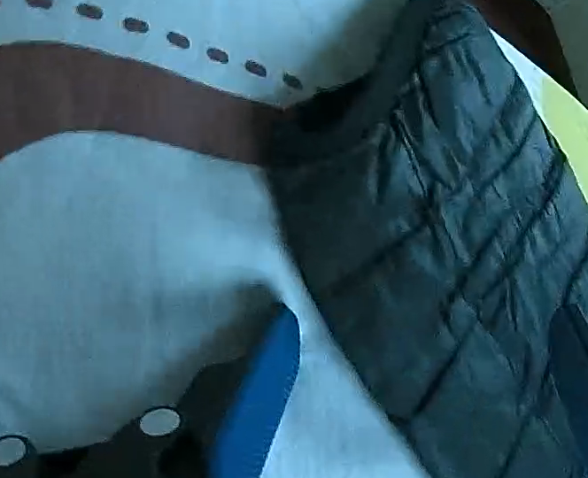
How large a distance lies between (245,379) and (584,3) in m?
2.311

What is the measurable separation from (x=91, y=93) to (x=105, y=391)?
60mm

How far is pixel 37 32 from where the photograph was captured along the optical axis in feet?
0.336

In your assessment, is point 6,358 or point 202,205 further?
point 202,205

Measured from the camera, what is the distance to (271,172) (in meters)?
0.134

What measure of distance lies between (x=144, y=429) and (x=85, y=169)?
0.052 metres

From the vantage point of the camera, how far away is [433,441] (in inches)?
5.03

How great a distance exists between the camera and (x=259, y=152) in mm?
134

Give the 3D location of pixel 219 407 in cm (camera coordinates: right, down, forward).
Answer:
(-1.3, 2.7, 8.6)

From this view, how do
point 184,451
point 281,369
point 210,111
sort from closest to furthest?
point 184,451, point 281,369, point 210,111

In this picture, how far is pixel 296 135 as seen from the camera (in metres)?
0.136

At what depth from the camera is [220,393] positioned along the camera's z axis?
0.090m

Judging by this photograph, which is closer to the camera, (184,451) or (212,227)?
(184,451)

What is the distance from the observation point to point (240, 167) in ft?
0.423

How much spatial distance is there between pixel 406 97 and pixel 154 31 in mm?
75

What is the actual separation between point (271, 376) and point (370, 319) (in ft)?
0.123

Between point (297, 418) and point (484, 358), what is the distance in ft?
0.203

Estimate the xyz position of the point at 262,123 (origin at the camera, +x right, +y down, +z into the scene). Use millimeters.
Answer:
(-8, -29, 137)

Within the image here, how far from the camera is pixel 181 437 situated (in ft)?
0.259

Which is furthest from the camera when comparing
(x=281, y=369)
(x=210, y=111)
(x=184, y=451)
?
(x=210, y=111)

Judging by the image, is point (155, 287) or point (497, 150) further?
point (497, 150)

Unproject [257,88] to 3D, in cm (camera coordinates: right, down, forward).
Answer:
(-1.0, -3.8, 13.9)

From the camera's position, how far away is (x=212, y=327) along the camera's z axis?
0.113 meters
